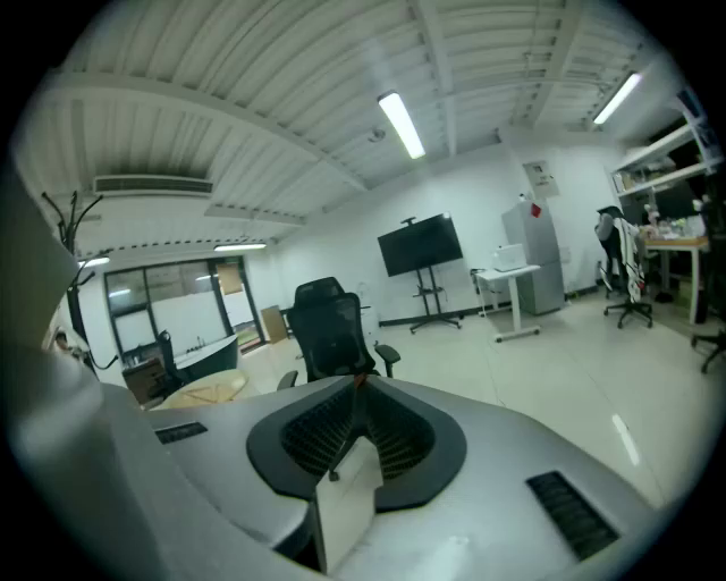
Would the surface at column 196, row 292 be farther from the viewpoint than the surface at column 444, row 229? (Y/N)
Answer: Y
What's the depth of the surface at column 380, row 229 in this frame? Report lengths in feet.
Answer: 14.9 ft
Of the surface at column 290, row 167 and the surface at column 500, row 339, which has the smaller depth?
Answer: The surface at column 500, row 339
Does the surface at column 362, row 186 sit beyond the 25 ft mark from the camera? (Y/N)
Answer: N
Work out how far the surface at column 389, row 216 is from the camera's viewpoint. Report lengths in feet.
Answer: 14.3 ft
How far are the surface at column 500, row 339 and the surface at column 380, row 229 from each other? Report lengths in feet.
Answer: 12.3 ft
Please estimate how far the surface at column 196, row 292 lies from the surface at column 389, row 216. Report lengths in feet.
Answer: 21.3 ft
